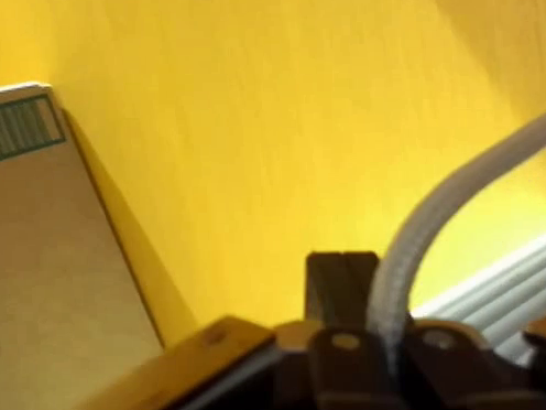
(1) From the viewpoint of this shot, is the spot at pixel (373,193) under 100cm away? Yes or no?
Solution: Yes
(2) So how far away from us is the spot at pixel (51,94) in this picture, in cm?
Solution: Approx. 60.2cm
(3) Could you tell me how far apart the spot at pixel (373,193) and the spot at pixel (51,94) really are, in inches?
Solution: Approx. 11.3in
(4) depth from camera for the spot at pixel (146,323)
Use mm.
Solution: Approx. 603mm
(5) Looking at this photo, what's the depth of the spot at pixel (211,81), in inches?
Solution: Approx. 19.4in
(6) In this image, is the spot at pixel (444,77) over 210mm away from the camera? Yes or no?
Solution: Yes
